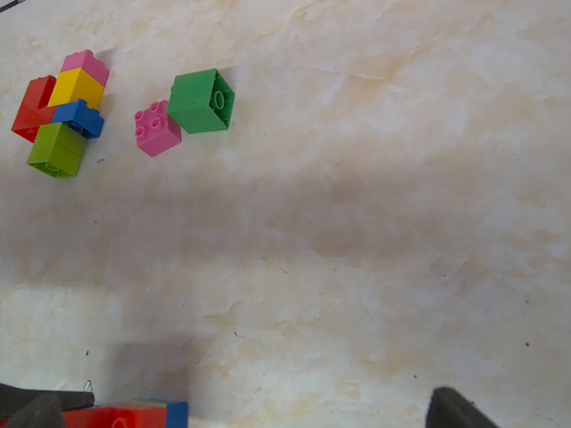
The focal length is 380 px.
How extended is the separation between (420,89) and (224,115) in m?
0.141

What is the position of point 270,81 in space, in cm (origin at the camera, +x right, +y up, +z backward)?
(-1.4, 9.8, -29.5)

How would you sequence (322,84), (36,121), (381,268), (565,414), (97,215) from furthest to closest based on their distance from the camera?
(36,121) → (97,215) → (322,84) → (381,268) → (565,414)

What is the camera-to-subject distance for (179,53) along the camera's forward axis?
34.8 cm

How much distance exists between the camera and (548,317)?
189 millimetres

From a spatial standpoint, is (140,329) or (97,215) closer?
(140,329)

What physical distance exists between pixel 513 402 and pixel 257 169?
0.609 feet

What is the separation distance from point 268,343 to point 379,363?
0.207 feet

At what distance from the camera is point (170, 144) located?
306 millimetres

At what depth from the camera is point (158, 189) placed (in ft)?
0.985

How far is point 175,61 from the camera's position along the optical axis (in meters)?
0.346

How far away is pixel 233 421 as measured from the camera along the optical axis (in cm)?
22.1

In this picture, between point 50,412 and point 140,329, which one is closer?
point 50,412

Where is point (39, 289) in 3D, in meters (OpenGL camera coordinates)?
(-0.218, -0.061, -0.313)

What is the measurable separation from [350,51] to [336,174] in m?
0.091

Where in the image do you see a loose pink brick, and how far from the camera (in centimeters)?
(156,126), 29.5 centimeters

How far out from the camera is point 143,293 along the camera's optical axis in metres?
0.272

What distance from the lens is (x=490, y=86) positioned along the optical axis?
23.3 centimetres
